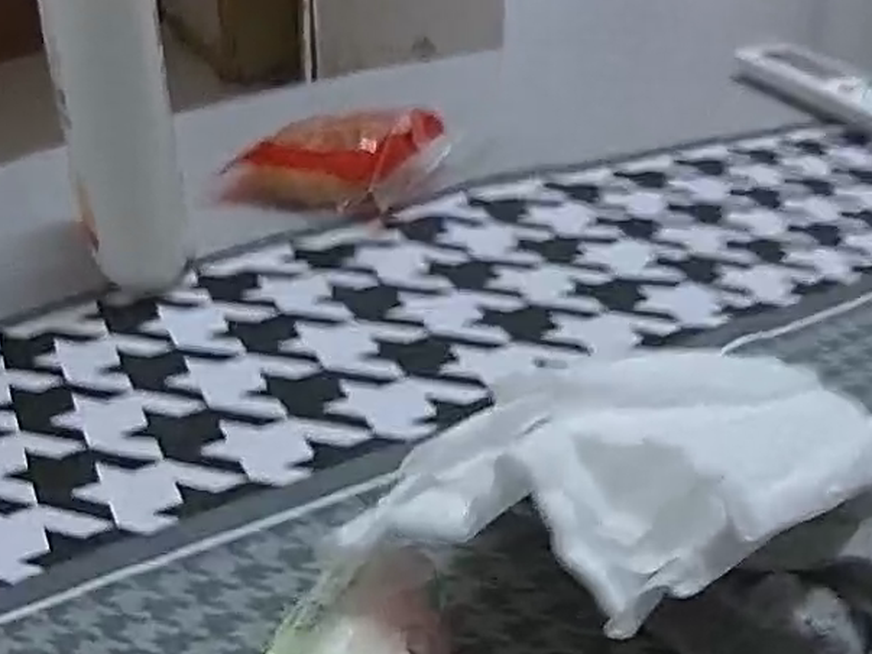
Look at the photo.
[request] Report the depth value at the red snack packet seen at [328, 162]. (Unit: m)
[reply] approximately 0.324 m
[request] Work out how long the red snack packet seen at [328, 162] is. (Unit: m)
[reply] approximately 0.085 m
